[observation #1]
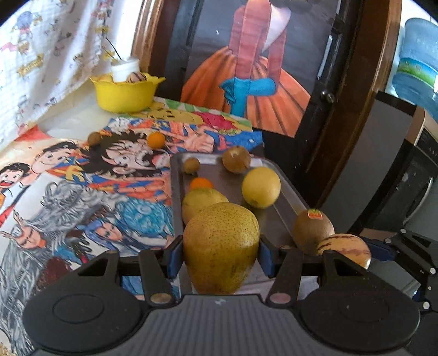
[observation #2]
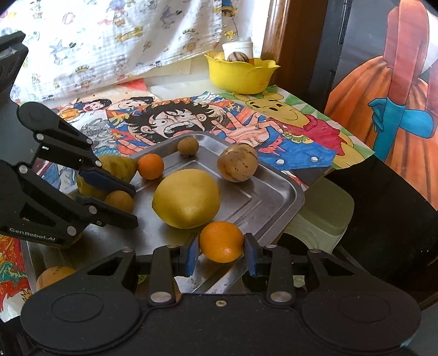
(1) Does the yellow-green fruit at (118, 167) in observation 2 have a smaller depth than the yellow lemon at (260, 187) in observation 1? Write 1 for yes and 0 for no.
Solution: 1
